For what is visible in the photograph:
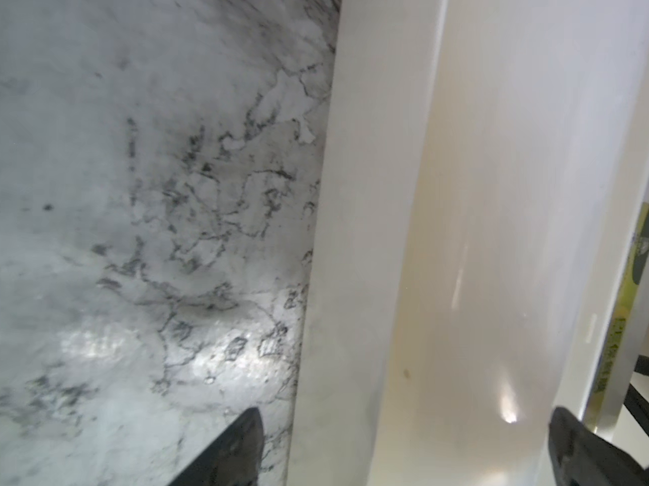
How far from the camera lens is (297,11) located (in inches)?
4.30

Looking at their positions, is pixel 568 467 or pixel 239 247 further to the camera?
pixel 239 247

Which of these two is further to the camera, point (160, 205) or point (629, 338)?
point (629, 338)

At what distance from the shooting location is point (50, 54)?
10.1 cm

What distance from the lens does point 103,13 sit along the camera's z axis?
0.330ft

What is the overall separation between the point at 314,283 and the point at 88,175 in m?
0.071

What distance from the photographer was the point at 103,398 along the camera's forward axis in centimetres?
12.6

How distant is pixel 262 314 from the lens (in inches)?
5.19

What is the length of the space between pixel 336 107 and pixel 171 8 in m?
0.050

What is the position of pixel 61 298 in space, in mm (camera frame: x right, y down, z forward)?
(-73, 15, 116)

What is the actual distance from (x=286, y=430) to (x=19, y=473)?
7.9 centimetres

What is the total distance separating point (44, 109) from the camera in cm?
10.3

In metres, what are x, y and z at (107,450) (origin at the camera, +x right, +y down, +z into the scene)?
(-0.069, 0.064, 0.131)

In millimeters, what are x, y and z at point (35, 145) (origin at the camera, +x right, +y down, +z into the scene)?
(-72, -24, 105)

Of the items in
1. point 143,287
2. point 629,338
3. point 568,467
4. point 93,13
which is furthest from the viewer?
point 629,338

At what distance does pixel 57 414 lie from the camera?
0.124m

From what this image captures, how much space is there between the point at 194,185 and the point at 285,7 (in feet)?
0.194

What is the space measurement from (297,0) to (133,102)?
5.6 centimetres

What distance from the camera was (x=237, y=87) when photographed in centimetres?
11.1

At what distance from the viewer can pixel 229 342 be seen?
13.1 centimetres

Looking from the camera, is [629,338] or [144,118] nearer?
[144,118]

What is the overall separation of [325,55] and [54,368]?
122mm

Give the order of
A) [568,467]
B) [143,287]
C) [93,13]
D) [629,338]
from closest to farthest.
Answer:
[568,467]
[93,13]
[143,287]
[629,338]
